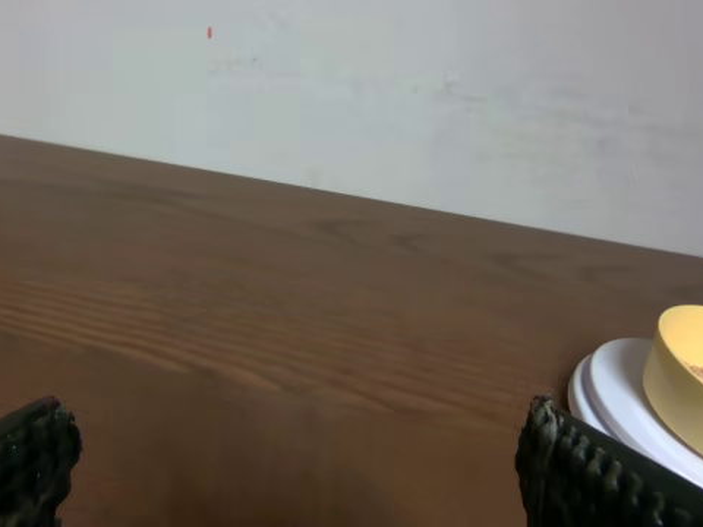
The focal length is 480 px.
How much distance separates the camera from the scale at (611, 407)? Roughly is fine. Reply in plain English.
290 mm.

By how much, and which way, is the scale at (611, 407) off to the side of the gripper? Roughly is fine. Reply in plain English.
189 mm right to line up with the scale at (611, 407).

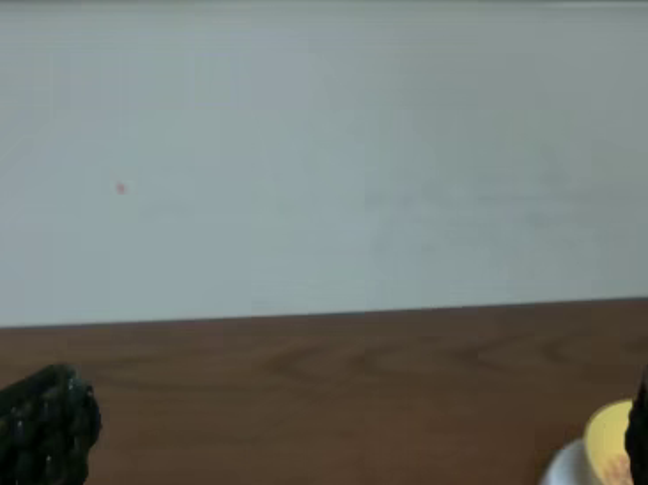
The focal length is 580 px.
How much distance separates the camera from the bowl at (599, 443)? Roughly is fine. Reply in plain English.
398 mm.

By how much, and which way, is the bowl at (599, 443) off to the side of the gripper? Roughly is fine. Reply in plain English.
160 mm right to line up with the bowl at (599, 443).

